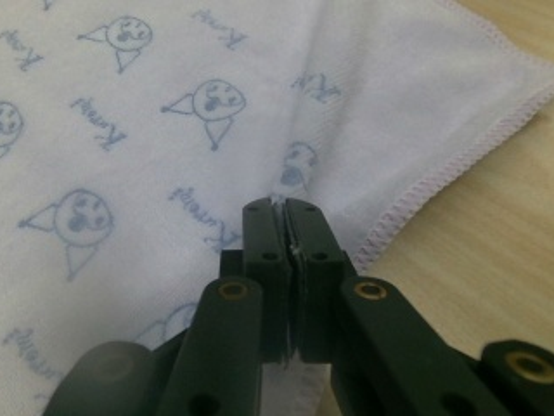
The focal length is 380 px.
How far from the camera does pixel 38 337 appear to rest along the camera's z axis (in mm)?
93

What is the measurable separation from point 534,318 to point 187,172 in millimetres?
118

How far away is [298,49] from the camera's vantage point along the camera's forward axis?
148 mm

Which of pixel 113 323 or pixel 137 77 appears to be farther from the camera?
pixel 137 77

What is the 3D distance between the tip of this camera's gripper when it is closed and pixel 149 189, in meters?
0.04

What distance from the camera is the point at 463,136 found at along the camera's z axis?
0.404 ft

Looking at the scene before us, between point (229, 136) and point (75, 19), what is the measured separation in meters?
0.11

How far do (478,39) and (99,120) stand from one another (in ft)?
0.48

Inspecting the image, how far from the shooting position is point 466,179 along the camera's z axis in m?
0.14

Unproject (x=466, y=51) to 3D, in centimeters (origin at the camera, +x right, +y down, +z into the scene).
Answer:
(7.0, -5.8, 14.6)

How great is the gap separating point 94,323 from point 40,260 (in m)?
0.03

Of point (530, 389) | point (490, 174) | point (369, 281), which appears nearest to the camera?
point (530, 389)

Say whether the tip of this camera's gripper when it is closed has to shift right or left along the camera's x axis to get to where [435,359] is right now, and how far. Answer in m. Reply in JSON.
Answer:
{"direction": "right", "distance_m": 0.022}

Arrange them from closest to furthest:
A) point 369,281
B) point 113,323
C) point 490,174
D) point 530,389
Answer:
point 530,389 → point 369,281 → point 113,323 → point 490,174

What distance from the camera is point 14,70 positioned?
150 millimetres

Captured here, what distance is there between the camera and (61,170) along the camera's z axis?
0.12 m

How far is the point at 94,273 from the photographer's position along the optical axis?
3.98 inches

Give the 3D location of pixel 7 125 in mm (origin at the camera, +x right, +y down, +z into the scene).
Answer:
(-100, -31, 131)

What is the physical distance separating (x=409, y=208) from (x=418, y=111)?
42 millimetres

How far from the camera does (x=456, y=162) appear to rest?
0.382 feet

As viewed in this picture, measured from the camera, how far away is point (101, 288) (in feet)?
0.32

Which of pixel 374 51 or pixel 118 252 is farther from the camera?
pixel 374 51

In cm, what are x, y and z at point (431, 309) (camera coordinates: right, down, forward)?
(4.9, 3.2, 12.4)

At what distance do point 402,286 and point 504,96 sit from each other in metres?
0.07

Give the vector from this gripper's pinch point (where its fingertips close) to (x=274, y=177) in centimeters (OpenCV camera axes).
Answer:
(0.0, -1.6, 0.3)

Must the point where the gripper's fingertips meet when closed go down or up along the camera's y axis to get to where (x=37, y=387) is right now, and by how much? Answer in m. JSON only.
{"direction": "down", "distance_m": 0.038}

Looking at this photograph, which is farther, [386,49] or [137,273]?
[386,49]
